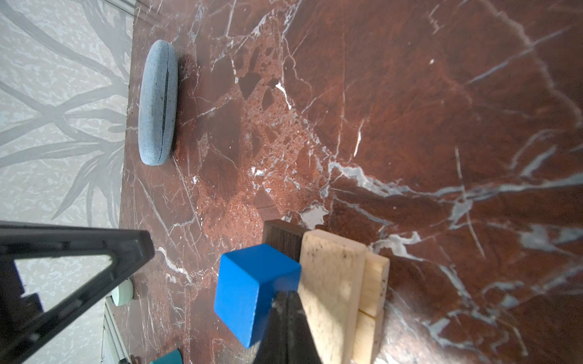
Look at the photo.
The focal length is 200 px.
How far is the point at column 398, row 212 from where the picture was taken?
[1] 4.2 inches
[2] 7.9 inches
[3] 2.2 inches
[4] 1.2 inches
1
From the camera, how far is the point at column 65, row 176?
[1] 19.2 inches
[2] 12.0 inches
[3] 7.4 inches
1
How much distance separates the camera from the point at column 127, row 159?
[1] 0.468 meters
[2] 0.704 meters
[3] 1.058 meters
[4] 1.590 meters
1
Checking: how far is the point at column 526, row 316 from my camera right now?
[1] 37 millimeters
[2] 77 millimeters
2
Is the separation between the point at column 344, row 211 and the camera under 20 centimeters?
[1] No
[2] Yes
2
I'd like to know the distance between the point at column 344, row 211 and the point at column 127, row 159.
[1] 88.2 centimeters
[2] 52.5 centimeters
2
